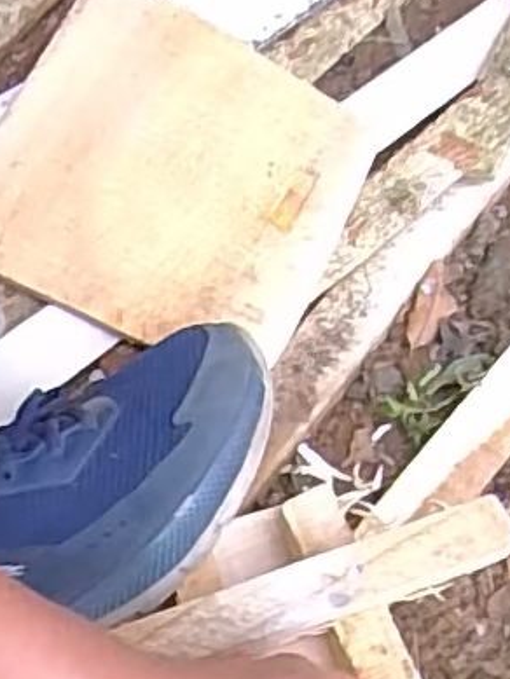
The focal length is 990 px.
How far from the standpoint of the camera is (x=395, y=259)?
0.579 m

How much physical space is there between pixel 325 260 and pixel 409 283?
52 mm

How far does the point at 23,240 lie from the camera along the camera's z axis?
521 mm

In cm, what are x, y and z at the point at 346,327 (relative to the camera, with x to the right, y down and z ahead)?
(5.2, -0.7, 56.2)

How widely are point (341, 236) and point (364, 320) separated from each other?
5.0cm

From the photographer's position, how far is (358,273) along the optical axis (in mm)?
574

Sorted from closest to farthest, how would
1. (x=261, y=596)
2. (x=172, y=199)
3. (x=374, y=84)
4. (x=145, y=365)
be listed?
(x=261, y=596) < (x=145, y=365) < (x=172, y=199) < (x=374, y=84)

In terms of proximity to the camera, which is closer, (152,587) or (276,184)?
(152,587)

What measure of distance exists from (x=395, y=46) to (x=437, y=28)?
3.5cm

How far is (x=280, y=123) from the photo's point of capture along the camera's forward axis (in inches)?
22.53

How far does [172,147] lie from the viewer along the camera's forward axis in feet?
1.824

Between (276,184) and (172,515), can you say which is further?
(276,184)

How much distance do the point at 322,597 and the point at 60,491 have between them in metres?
0.120

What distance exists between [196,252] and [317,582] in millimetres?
200

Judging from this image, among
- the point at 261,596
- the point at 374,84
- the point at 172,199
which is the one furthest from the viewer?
the point at 374,84

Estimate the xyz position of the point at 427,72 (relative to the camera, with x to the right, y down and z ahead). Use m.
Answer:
(0.108, -0.167, 0.624)

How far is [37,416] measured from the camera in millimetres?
446

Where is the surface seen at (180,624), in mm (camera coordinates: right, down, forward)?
(-31, 119, 413)

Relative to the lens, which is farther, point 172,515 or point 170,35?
point 170,35

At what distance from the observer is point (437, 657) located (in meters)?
0.484

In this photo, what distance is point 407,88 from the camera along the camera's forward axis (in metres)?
0.616

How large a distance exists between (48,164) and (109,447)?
0.601 feet

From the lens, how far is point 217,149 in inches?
22.13
